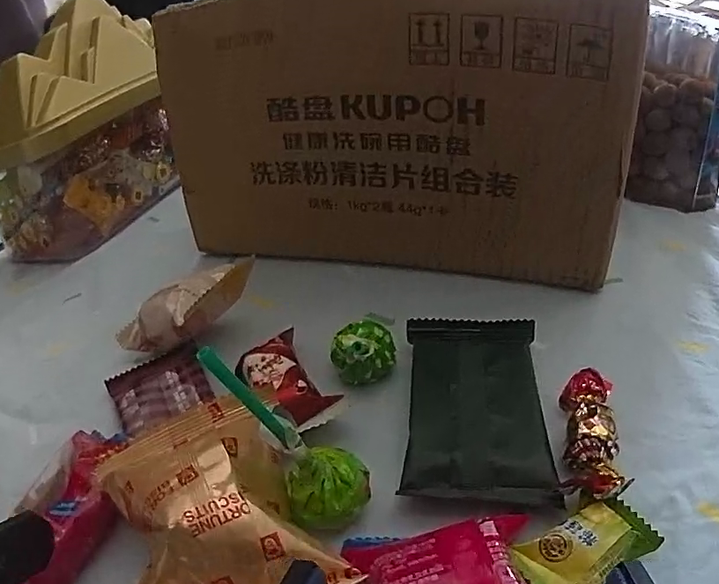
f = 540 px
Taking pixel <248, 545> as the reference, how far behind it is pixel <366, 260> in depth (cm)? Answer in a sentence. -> From the camera, pixel <366, 260> is more distant than pixel <248, 545> by 16.4 centimeters.
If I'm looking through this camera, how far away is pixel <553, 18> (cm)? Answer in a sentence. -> Pixel <553, 18> has a depth from the camera of 18.3 centimeters.
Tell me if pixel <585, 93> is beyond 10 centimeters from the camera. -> yes
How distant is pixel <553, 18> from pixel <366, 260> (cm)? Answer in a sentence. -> From pixel <366, 260> to pixel <553, 18> it is 15.3 centimeters.
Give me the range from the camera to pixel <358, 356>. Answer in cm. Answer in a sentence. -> Pixel <358, 356> sits 20.4 centimeters from the camera.
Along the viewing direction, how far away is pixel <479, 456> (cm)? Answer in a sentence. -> The depth of pixel <479, 456> is 16.4 centimeters.
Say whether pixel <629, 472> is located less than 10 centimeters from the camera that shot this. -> no
